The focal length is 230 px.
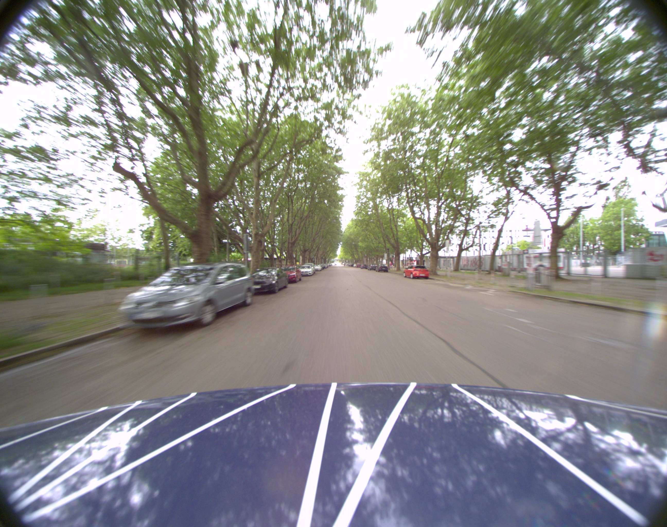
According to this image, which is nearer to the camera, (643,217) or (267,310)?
(267,310)

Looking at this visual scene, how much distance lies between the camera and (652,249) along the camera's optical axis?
1960 centimetres

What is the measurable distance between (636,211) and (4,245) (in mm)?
110236

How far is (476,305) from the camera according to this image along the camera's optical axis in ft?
30.6

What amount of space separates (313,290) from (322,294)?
2.40 metres

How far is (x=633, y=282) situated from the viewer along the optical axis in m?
17.4

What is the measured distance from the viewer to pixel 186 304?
562cm

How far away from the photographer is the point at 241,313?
831 centimetres

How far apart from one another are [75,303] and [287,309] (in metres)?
8.64

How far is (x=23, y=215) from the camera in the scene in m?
19.2

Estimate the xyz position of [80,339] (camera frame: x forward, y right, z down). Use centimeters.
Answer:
(528, -573, 164)

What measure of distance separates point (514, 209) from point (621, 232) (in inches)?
2285

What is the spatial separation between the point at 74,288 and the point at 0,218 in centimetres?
966

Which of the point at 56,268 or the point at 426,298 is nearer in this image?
the point at 426,298

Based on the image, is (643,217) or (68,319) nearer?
(68,319)

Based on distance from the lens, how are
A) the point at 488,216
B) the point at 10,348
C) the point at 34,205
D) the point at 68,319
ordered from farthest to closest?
the point at 488,216 > the point at 34,205 > the point at 68,319 > the point at 10,348

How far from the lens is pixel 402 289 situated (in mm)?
14377

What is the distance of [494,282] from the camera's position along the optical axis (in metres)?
19.4

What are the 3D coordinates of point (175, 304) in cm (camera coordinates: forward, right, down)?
(541, -369, 89)

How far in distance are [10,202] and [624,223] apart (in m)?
106

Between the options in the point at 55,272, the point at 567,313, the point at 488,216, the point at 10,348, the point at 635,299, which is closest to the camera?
the point at 10,348

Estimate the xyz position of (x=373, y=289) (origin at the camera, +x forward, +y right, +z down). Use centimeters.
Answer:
(1427, 237, 144)

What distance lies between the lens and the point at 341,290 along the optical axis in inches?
565
